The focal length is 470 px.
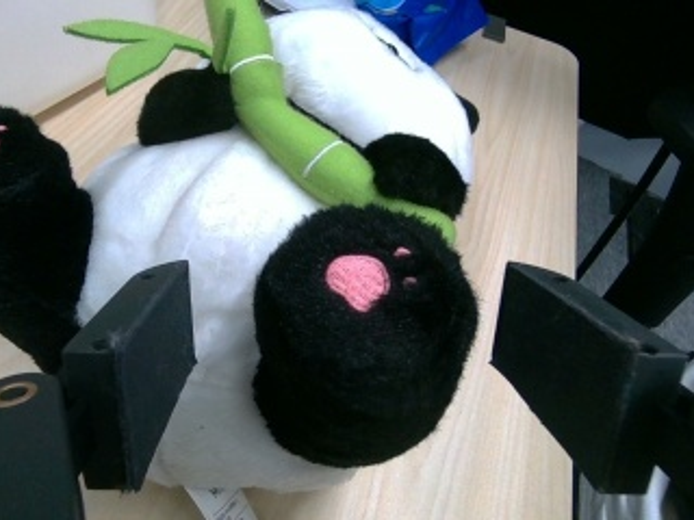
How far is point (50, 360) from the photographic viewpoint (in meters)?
0.125

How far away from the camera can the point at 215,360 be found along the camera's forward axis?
4.13 inches

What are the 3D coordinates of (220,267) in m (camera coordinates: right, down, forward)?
(-0.033, 0.002, 0.121)

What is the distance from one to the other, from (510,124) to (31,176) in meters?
0.340

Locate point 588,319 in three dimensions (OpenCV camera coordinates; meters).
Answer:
(0.039, 0.010, 0.080)

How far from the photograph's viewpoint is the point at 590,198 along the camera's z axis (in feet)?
4.627

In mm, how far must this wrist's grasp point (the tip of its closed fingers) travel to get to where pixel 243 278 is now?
27

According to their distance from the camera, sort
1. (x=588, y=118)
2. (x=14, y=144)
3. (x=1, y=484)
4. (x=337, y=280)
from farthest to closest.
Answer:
(x=588, y=118), (x=14, y=144), (x=337, y=280), (x=1, y=484)

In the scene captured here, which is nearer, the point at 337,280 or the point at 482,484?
the point at 337,280

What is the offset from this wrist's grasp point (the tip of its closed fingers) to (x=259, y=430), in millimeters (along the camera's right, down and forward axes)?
(-22, 37, 8)

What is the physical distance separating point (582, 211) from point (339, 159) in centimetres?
139.4

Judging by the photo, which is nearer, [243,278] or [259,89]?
[243,278]

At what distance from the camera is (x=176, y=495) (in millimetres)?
174

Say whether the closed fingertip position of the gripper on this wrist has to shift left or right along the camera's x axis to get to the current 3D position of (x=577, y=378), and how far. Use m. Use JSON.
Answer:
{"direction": "right", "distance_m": 0.039}

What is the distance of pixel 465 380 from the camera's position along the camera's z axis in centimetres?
23.3

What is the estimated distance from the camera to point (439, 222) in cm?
13.6

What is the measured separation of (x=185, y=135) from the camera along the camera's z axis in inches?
5.70

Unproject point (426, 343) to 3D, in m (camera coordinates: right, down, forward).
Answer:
(0.014, 0.016, 0.089)

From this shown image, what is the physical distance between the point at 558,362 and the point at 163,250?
8.9cm

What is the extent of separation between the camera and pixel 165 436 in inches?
4.56

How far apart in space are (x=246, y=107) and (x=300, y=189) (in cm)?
3.2

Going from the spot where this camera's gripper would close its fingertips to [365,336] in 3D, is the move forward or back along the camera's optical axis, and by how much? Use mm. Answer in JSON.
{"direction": "back", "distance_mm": 26}

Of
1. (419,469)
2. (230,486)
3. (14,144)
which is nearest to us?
(14,144)

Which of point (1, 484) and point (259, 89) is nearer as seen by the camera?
point (1, 484)

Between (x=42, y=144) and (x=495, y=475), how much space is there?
0.696ft

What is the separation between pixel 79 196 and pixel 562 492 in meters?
0.224

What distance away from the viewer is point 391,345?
8.8cm
